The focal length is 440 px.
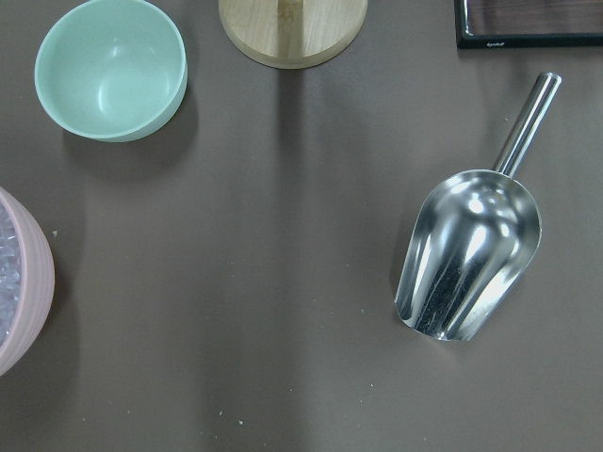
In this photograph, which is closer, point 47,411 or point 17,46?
point 47,411

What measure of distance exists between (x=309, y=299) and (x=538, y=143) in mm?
256

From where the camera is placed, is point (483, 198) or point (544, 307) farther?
point (544, 307)

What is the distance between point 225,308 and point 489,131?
29.4cm

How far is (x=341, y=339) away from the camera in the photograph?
0.384 meters

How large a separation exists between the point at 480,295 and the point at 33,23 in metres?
0.514

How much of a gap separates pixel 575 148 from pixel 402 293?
212mm

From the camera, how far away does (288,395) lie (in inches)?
14.93

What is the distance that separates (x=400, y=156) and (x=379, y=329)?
0.524 ft

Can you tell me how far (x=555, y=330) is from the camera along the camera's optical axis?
0.376 meters

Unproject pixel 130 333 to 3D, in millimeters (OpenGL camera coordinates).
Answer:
(-156, -99, -395)

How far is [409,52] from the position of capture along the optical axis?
0.425m

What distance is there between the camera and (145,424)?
1.252 ft

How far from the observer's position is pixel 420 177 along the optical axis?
0.404m

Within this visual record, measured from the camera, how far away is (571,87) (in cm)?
41.0

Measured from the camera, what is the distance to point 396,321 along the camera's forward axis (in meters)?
0.385

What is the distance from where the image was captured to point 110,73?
16.90 inches

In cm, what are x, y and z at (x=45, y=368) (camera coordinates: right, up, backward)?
(-23.3, -13.1, -39.4)

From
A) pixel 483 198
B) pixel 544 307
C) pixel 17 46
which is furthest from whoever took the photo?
pixel 17 46

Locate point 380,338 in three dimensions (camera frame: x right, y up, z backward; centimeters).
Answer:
(6.8, -10.0, -38.3)

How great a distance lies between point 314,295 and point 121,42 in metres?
0.307

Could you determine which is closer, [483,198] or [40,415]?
[483,198]

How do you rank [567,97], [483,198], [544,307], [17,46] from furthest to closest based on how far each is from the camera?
[17,46] > [567,97] > [544,307] > [483,198]
